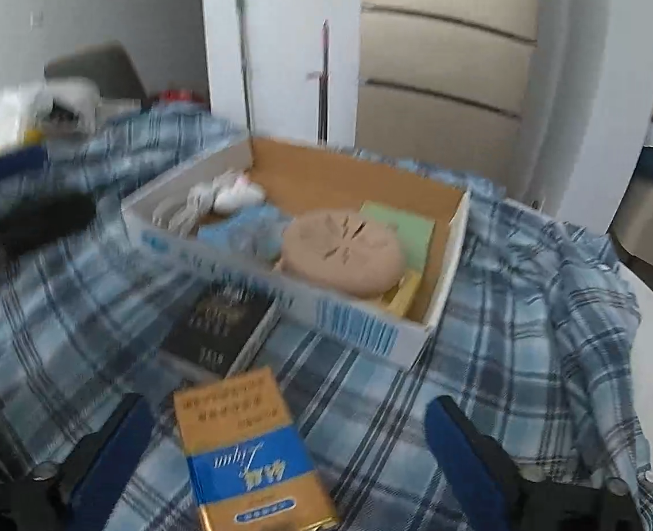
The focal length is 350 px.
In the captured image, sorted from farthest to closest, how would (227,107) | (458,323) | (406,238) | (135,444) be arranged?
(227,107) → (406,238) → (458,323) → (135,444)

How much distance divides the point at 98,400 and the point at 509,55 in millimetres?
1158

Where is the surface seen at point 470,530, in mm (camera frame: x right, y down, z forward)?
(76, 126, 127)

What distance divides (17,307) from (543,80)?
5.815 feet

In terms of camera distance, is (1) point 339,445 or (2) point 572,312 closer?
(1) point 339,445

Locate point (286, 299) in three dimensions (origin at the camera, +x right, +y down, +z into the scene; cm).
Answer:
(-2.4, 2.0, 21.0)

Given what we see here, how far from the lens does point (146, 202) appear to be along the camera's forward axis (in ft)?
0.868

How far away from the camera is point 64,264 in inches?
9.64

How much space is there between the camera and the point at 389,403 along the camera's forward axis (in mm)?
184

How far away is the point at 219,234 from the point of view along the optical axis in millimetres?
240

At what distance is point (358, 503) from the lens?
139 millimetres

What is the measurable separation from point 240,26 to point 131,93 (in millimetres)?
826

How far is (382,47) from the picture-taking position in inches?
36.36

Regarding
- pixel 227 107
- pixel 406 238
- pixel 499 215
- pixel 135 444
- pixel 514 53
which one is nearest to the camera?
pixel 135 444

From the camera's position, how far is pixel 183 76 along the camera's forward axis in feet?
9.561

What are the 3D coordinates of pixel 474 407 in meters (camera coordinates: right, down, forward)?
(0.090, 0.081, 0.184)

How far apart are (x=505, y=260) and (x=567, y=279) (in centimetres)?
6.8

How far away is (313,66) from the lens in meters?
1.476

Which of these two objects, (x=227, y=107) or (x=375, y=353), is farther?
(x=227, y=107)

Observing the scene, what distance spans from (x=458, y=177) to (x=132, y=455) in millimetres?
446

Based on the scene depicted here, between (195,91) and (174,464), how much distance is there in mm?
3752

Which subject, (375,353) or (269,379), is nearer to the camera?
(269,379)

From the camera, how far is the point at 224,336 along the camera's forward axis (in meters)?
0.184
